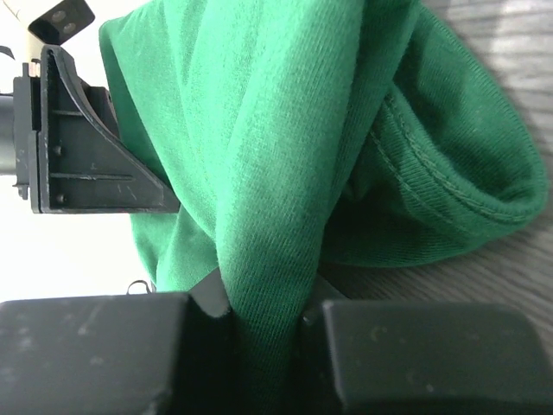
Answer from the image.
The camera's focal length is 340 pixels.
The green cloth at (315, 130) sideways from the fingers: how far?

Something like 0.5 inches to the right.

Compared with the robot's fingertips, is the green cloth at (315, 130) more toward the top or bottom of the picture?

The green cloth at (315, 130) is nearer the top of the picture than the robot's fingertips.

